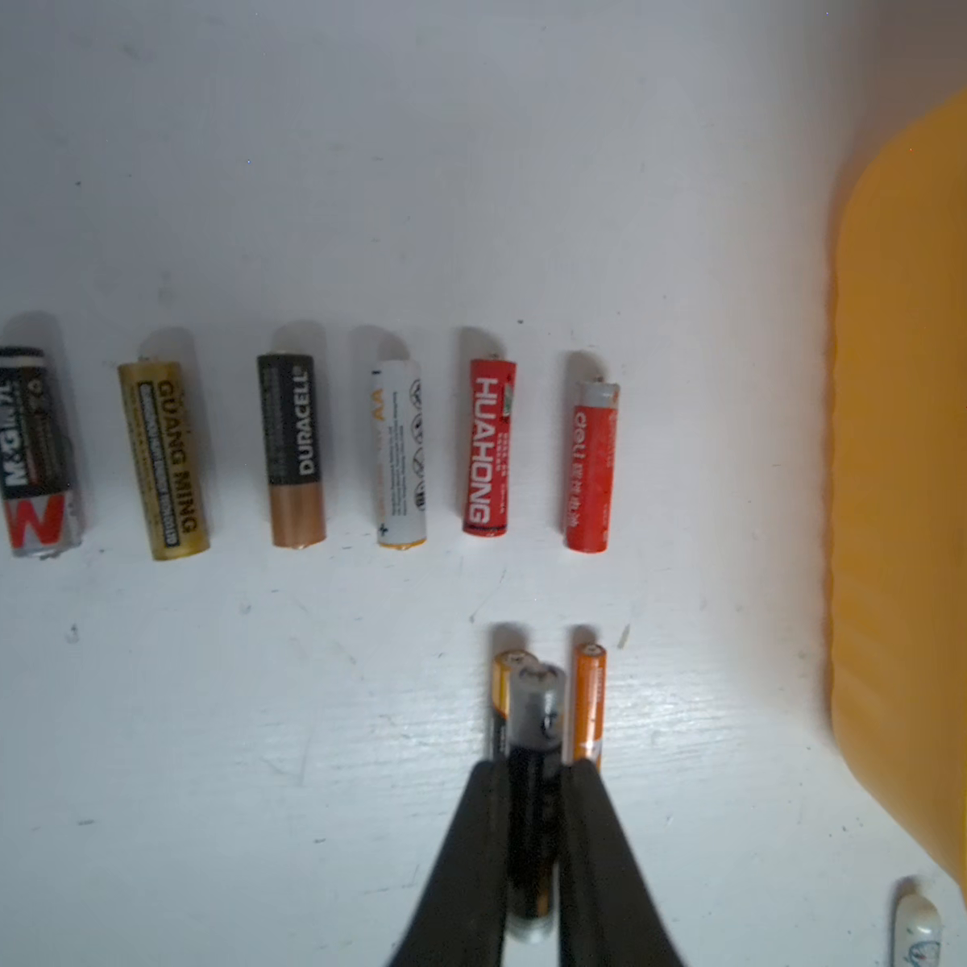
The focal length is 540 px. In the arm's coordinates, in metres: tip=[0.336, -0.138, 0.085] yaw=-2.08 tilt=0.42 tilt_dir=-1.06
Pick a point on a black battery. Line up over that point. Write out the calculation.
Black battery: pixel (531, 719)
Going straight down, the gripper lands at: (538, 781)
Gap right in the image ≈ -0.003 m
Gap up in the image ≈ 0.014 m
Image right, in the arm's axes = (cos(yaw), sin(yaw)) = (cos(-2.08), sin(-2.08)) = (-0.487, -0.873)
Image up, in the arm's axes = (-sin(yaw), cos(yaw)) = (0.873, -0.487)
Move = gap right × image right + gap up × image up = -0.003 × (-0.487, -0.873) + 0.014 × (0.873, -0.487) = (0.014, -0.004) m
Target = tip + move = (0.336, -0.138) + (0.014, -0.004) = (0.350, -0.142) m
Length of the move = √(0.014² + (-0.004)²) = 0.015 m
Lined up already (within 0.02 m)? 0.015 < 0.02, so yes
